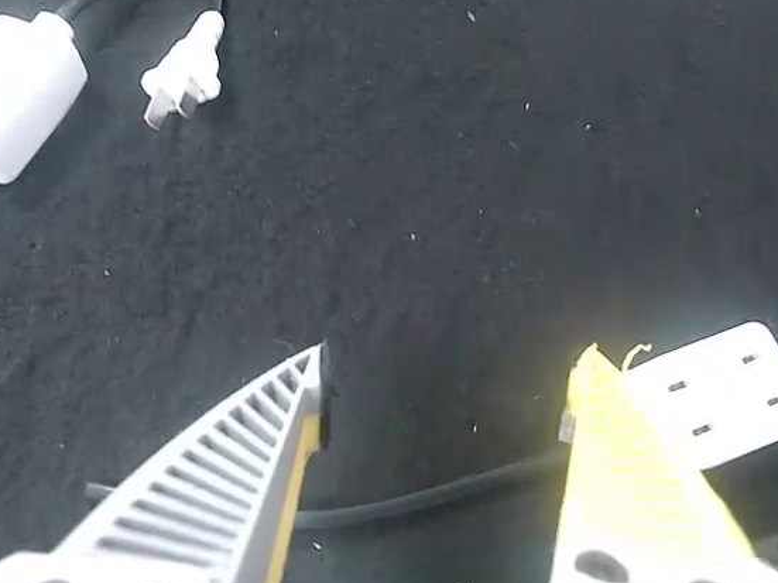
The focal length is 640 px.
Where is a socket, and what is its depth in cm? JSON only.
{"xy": [720, 395], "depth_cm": 16.6}
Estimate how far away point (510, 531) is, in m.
0.168
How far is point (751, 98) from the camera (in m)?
0.240
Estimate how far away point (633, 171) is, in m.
0.221
